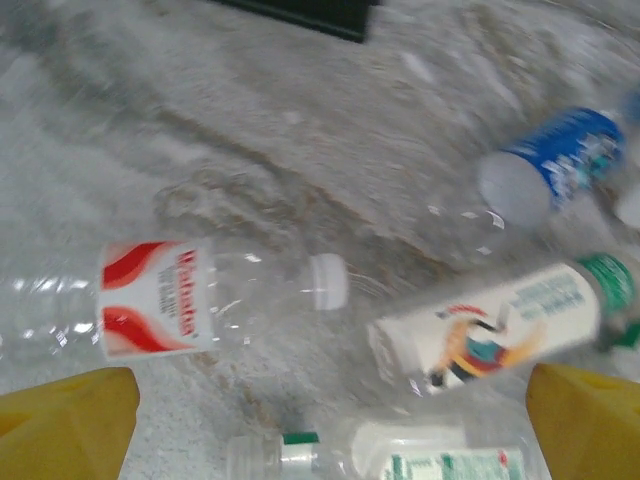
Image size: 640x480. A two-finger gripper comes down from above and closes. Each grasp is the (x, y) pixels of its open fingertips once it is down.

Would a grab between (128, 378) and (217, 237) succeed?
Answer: Yes

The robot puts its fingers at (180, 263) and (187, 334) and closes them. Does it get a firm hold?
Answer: No

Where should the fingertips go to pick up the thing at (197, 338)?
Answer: [[90, 307], [242, 292]]

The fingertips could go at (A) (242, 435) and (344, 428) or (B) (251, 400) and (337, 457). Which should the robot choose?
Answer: A

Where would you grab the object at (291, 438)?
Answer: [[241, 425], [345, 431]]

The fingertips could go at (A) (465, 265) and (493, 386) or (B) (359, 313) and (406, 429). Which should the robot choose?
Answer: A

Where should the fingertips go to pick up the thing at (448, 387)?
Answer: [[458, 269], [496, 383]]

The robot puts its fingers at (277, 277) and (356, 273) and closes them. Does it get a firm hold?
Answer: Yes

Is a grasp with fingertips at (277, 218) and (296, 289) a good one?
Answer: No

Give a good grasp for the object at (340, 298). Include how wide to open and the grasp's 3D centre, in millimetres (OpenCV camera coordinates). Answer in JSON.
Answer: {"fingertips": [[282, 287], [352, 286]], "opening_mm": 43, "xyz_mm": [-4, 28, 240]}

